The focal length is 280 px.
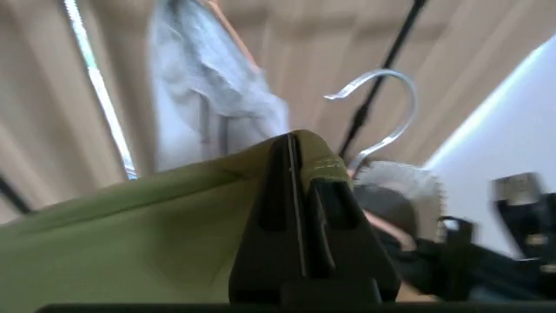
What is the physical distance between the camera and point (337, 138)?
101.3 centimetres

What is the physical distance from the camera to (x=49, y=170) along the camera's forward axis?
836mm

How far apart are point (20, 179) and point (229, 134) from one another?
0.757 m

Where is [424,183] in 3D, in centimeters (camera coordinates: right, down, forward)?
(51.3, 9.3, 96.6)

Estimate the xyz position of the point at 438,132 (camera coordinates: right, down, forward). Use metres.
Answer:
(0.631, -0.094, 1.086)

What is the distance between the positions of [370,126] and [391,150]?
0.206 meters

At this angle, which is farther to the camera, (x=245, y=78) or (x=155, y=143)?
(x=155, y=143)

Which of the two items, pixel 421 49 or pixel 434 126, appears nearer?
pixel 421 49

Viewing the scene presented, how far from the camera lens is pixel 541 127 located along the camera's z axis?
918 mm

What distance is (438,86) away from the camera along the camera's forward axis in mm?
910

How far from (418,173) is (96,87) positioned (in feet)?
3.265

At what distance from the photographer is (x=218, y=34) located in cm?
47.0

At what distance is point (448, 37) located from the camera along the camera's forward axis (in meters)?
0.785

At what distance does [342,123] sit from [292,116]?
178 millimetres

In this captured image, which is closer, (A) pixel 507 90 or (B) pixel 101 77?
(B) pixel 101 77

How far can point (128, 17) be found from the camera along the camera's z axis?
0.602 meters

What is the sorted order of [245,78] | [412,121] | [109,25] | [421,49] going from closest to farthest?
[245,78], [109,25], [421,49], [412,121]

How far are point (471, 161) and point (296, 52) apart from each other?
0.867 metres

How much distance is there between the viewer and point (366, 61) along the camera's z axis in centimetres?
79.3

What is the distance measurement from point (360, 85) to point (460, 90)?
37.2 cm

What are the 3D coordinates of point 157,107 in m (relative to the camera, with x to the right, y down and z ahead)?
(-0.278, -0.117, 0.669)

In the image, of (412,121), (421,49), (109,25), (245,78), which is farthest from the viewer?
(412,121)

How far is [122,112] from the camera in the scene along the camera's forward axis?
0.741 m
